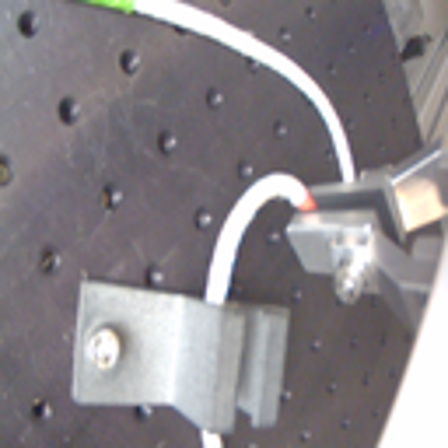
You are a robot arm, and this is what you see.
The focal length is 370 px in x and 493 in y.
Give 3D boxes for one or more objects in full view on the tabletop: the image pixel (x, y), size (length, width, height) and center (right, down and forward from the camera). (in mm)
1. gray metal bracket: [197, 358]; [78, 28, 27]; [-5, 32, 113] mm

